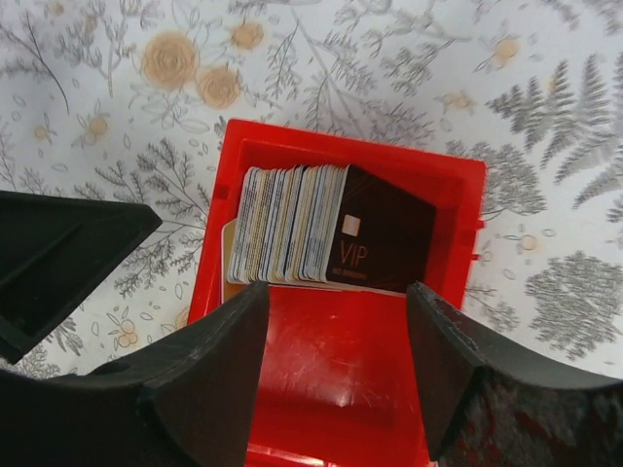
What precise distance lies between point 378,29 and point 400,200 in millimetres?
130

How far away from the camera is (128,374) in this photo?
0.07 m

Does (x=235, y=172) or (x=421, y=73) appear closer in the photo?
(x=235, y=172)

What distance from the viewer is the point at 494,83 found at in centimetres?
25.5

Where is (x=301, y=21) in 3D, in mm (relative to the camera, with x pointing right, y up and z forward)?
(-6, 139, 277)

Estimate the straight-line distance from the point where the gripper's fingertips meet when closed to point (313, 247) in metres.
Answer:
0.04

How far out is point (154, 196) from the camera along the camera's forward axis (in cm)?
28.5

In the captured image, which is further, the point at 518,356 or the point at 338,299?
the point at 338,299

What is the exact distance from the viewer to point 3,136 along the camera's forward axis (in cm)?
30.5

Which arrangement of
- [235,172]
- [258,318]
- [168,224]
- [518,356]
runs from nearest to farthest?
[518,356], [258,318], [235,172], [168,224]

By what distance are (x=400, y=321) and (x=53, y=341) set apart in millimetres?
230

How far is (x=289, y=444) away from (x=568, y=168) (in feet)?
0.75

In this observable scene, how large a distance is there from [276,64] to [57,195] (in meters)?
0.17

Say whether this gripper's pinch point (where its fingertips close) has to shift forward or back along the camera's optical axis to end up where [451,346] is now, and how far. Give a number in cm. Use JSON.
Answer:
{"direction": "back", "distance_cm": 6.1}

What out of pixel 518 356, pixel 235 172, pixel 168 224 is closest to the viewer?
pixel 518 356

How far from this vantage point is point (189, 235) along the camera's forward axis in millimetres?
279

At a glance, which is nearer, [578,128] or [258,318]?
[258,318]

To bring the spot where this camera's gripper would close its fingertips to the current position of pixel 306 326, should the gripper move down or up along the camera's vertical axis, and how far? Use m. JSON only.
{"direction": "down", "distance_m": 0.038}

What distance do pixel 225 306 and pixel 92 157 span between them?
227 mm

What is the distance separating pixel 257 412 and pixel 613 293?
0.23 m

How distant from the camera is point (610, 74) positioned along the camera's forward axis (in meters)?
0.24

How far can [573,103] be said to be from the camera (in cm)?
24.7

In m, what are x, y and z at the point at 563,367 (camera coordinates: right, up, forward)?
(0.046, -0.024, 0.073)

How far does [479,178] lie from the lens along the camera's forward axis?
18.7 centimetres

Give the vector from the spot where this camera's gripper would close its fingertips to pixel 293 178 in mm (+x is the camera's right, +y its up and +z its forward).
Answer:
(-17, 45, 44)

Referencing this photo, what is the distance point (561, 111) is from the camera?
0.25 metres

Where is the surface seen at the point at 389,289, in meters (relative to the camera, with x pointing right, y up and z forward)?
(0.041, -0.029, 0.215)
